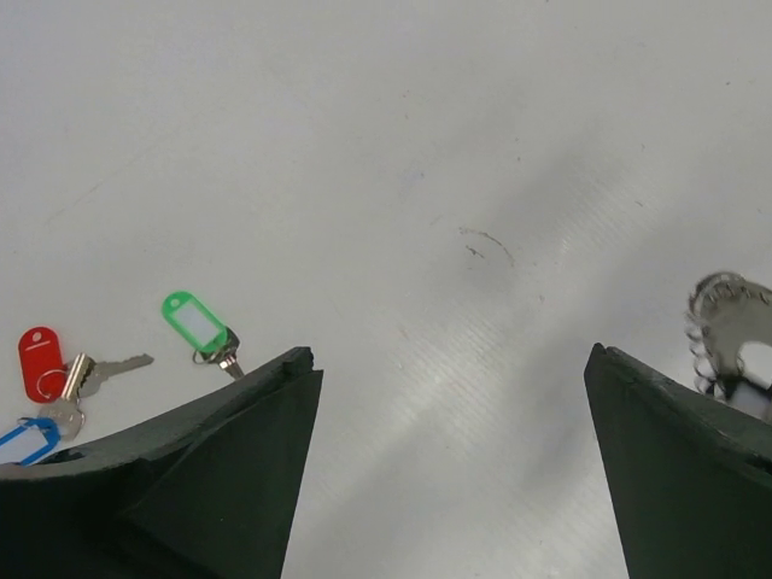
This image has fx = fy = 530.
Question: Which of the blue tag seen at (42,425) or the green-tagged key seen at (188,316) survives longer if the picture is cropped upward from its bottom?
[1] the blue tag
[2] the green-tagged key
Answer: 2

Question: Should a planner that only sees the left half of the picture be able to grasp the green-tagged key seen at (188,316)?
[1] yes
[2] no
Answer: 1

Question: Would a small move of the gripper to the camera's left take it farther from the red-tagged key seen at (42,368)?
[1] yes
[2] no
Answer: 2

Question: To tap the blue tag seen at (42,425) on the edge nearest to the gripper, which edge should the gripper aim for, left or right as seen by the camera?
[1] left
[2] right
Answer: 2

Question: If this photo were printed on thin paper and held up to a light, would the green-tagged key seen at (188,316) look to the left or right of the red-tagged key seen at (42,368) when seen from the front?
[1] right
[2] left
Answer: 1

